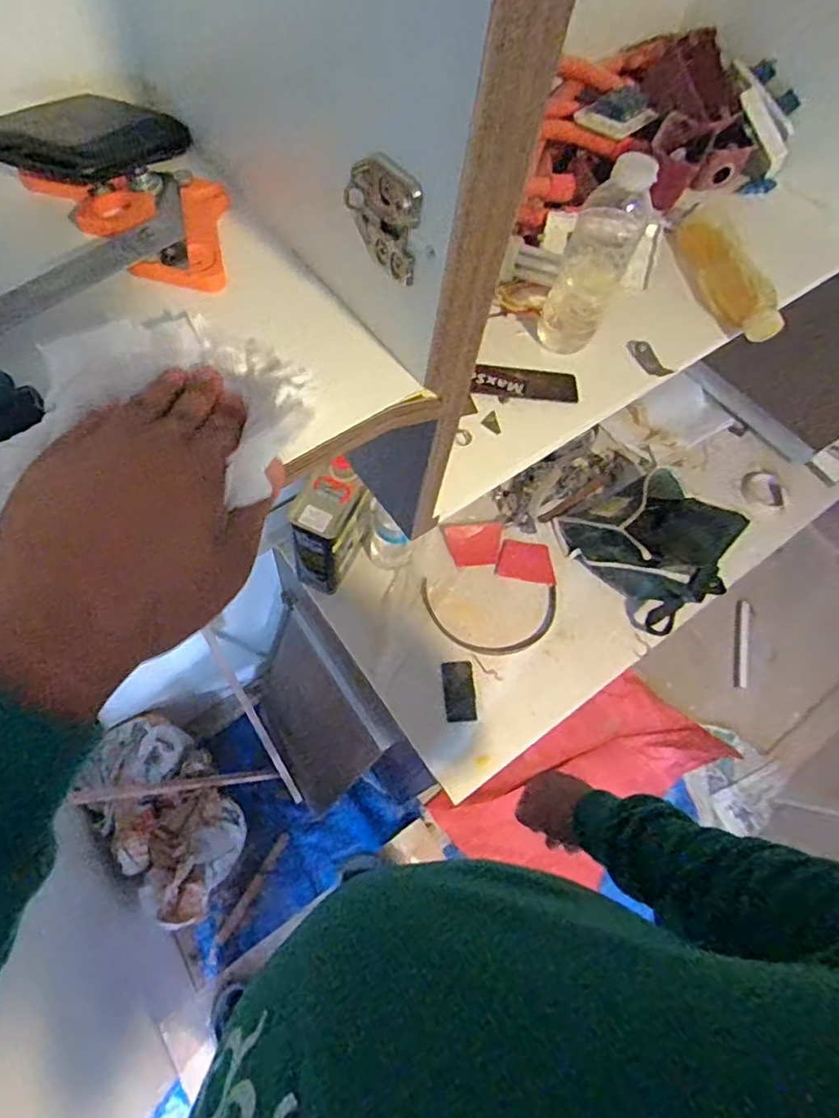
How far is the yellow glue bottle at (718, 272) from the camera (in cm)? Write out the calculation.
Edges: (683, 209), (767, 341)
True span ≈ 17.0 cm
Apparent span = √((767 - 683)² + (341 - 209)²) = 156 px
Focal length ≈ 600 px
Distance from the camera = focal length · true span / apparent span = 600 · 17.0 / 156 = 65.4 cm
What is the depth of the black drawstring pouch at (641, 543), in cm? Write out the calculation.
Edges: (614, 489), (714, 597)
True span ≈ 27.4 cm
Apparent span = √((714 - 614)² + (597 - 489)²) = 147 px
Distance from the camera = focal length · true span / apparent span = 600 · 27.4 / 147 = 111.8 cm
